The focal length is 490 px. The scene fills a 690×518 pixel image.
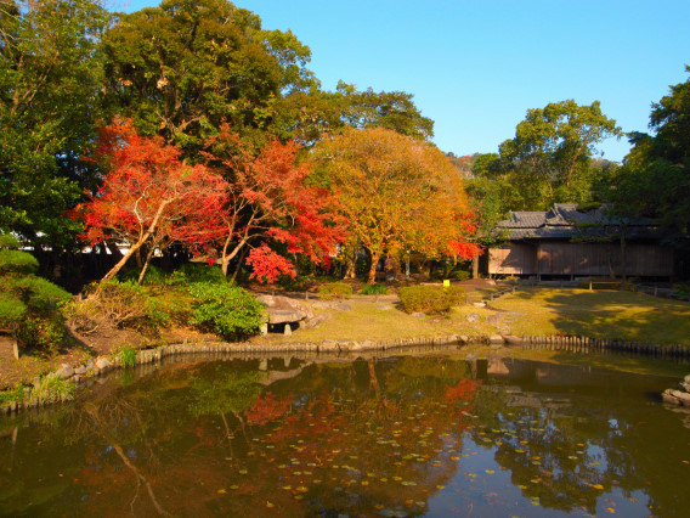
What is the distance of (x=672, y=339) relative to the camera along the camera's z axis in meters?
18.4

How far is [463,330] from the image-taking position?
20491mm

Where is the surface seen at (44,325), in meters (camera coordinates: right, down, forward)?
(-7.37, 1.62, 12.12)

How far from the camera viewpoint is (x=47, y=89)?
15869 mm

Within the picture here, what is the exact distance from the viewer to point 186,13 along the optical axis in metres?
20.4

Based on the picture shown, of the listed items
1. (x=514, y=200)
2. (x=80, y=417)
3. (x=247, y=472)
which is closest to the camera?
(x=247, y=472)

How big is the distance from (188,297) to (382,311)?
8347 millimetres

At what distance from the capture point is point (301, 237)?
71.9 feet

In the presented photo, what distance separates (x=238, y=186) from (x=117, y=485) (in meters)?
15.8

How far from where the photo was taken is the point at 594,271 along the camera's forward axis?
32635 mm

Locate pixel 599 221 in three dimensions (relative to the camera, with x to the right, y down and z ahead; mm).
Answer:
(16749, -2437, 32322)

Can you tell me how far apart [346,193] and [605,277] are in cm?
1805

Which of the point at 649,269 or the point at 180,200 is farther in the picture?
the point at 649,269

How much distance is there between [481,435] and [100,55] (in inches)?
809

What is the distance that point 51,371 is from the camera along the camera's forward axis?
11.7 m

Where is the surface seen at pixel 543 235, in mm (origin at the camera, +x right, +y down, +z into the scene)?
(13400, -1597, 33151)

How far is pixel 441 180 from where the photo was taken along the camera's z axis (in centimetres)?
2821

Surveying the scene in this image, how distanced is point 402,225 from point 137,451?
20097 mm

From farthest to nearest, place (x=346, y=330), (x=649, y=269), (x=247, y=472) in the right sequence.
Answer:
1. (x=649, y=269)
2. (x=346, y=330)
3. (x=247, y=472)

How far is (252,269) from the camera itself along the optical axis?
29185 millimetres

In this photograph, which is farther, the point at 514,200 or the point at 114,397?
the point at 514,200

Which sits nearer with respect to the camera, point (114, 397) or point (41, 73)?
point (114, 397)

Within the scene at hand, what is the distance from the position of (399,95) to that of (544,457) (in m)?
41.2
